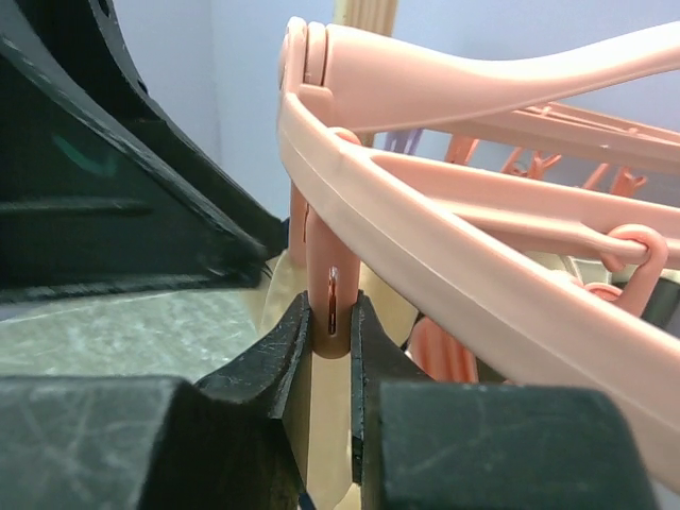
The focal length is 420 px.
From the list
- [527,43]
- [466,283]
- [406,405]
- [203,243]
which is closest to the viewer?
[406,405]

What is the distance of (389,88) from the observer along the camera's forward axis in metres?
0.12

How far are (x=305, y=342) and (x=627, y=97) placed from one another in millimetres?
344

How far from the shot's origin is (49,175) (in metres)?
0.11

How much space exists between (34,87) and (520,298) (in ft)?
0.39

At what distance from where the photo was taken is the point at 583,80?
0.410 ft

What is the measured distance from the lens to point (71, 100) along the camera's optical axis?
100mm

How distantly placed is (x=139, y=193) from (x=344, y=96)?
2.40 inches

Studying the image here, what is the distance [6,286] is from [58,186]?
2.8 centimetres

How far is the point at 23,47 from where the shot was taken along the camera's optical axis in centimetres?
9.7

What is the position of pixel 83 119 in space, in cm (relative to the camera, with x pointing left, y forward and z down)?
(6.6, 10.3, -3.3)

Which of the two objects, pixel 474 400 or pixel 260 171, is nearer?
pixel 474 400

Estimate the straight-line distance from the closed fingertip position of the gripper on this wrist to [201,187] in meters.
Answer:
0.07

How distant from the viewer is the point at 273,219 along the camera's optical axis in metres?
0.16

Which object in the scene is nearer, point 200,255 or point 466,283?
point 466,283

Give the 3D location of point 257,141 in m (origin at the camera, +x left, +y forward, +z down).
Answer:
(0.146, 0.670, -0.179)

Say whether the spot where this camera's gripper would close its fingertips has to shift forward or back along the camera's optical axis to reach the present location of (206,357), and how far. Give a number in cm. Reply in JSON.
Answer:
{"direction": "forward", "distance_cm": 42.4}

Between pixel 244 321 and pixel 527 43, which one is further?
pixel 244 321

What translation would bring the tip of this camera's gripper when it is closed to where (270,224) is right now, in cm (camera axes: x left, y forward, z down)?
(2.5, 1.3, -2.9)

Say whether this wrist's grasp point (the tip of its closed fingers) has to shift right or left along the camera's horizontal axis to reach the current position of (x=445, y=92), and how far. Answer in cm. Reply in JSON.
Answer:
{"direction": "right", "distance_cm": 3.3}

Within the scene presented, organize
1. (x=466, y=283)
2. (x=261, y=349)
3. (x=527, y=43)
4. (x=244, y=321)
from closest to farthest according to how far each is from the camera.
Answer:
(x=466, y=283), (x=261, y=349), (x=527, y=43), (x=244, y=321)

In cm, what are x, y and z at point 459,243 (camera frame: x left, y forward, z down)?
(-1.9, 7.0, -0.2)

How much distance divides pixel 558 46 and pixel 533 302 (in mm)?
358

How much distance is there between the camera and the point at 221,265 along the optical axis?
118mm

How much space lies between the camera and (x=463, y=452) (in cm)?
3.0

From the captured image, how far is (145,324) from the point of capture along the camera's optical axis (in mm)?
609

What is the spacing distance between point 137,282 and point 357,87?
0.08 meters
